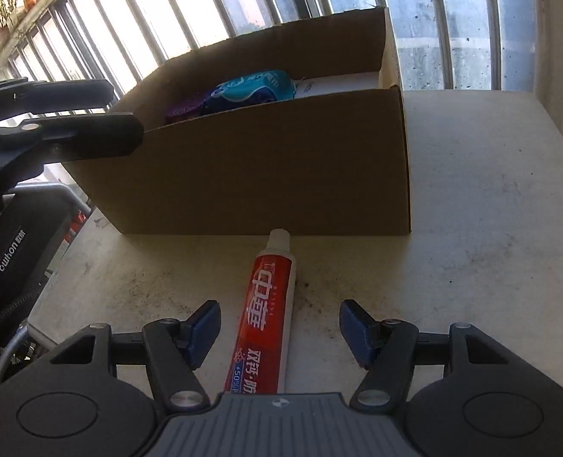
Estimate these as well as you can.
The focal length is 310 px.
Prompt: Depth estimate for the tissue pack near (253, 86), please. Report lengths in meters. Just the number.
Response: 0.313

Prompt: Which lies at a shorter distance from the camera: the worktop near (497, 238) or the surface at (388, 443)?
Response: surface at (388, 443)

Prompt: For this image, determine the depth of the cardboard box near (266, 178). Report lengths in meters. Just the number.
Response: 0.198

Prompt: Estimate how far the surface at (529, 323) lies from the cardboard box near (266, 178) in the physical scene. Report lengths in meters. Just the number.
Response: 0.179

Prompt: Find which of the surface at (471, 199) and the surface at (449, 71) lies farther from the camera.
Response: surface at (449, 71)

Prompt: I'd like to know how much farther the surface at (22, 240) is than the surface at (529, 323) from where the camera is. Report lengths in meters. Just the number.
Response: 0.299

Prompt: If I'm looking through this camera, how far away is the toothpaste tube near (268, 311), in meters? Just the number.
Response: 0.155

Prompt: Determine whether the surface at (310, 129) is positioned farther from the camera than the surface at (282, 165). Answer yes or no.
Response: No.

